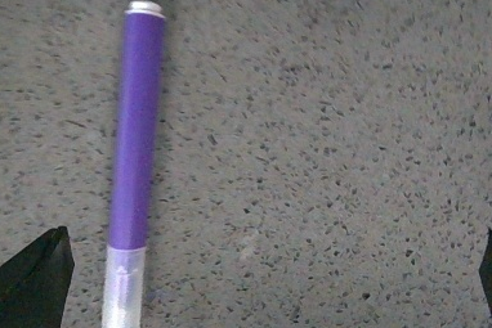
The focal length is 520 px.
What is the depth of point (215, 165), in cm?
21.4
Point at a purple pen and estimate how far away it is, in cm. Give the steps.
Pixel: (143, 17)
Edges: (114, 167), (150, 170)
Size in pixels = sqrt((150 - 114)^2 + (170 - 167)^2) = 36 px
Physical size ≈ 1.4 cm
Depth = focal length * physical size / size in pixels = 520 * 1.4 / 36 = 20.2 cm
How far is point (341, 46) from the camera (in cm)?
21.4
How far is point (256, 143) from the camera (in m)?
0.214
